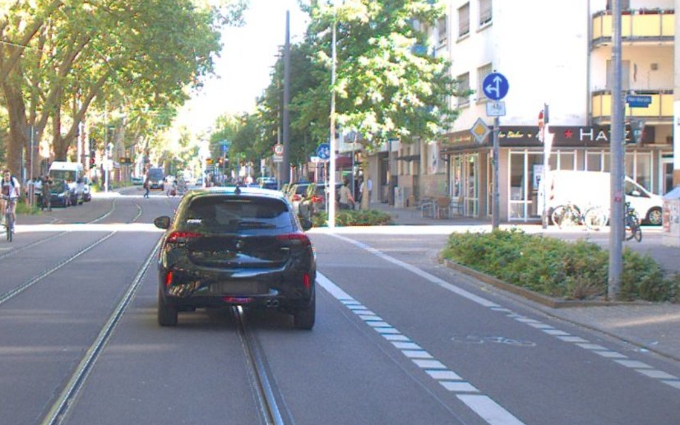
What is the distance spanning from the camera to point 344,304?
17669 millimetres

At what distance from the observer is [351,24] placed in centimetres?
4944

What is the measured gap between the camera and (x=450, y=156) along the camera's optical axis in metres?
58.4

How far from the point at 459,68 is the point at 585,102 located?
856 cm

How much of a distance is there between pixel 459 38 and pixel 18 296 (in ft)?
138

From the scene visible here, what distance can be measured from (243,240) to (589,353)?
3613 millimetres

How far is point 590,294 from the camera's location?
19171mm

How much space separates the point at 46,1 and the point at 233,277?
42084 millimetres

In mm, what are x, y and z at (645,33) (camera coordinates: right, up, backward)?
(10923, 6139, -48546)

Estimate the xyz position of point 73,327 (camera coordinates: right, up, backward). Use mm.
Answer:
(-2768, -1144, -13671)

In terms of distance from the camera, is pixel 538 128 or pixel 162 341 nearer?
pixel 162 341

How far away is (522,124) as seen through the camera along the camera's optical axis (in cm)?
4925

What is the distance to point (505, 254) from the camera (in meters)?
23.7

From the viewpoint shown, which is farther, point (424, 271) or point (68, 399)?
point (424, 271)

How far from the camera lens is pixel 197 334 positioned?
13.3m

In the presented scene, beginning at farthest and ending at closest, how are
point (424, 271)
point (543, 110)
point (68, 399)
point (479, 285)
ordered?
1. point (543, 110)
2. point (424, 271)
3. point (479, 285)
4. point (68, 399)

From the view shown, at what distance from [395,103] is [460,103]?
10712 mm

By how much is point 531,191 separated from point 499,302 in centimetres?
3129

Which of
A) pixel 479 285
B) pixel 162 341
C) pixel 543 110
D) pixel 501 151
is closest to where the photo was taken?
pixel 162 341

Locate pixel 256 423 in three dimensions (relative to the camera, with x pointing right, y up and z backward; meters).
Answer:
(-0.54, -1.30, -8.59)

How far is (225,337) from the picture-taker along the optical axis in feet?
43.5

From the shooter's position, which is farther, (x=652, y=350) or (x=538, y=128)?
(x=538, y=128)

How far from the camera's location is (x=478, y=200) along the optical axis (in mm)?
53575
